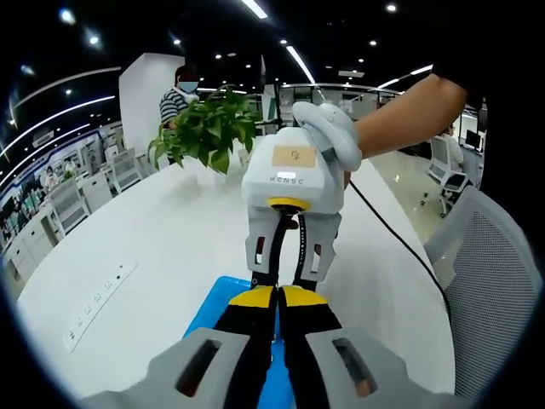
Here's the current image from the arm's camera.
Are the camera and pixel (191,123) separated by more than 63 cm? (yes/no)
no
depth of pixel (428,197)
Estimated at 201.1 cm.
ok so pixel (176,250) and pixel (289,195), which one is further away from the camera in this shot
Pixel (176,250).
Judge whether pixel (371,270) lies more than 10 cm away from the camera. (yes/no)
yes
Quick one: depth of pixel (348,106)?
Roughly 498.6 cm from the viewpoint.
